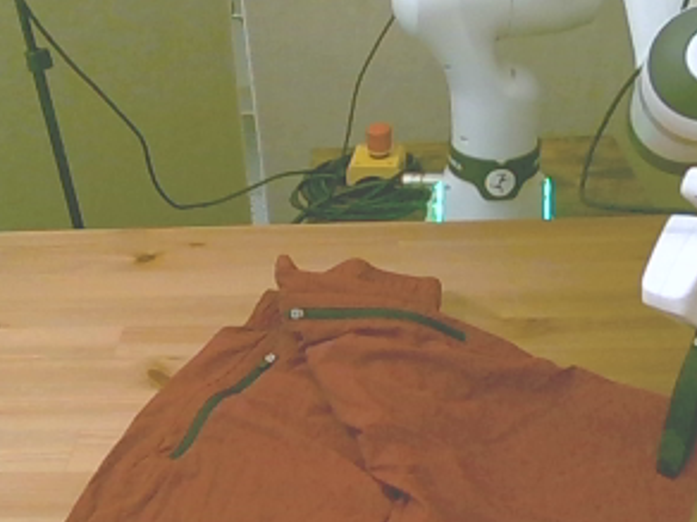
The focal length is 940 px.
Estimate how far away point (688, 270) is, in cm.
59.3
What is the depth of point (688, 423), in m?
0.649
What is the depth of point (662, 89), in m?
0.651
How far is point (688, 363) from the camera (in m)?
0.656
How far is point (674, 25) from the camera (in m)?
0.651
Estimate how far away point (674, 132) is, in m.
0.680
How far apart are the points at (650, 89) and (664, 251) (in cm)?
12.7
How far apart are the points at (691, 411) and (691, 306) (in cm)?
9.2
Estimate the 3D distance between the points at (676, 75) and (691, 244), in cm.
12.5
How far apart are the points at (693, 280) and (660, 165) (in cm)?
20.7
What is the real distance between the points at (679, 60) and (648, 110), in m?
0.054
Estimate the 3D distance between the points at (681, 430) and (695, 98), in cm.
22.9
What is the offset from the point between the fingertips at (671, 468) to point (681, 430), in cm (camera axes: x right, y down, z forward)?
0.2, -2.9, -1.3
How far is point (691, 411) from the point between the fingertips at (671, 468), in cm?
4.7
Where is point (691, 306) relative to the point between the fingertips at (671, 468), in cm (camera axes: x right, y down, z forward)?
-1.1, -11.6, -6.8
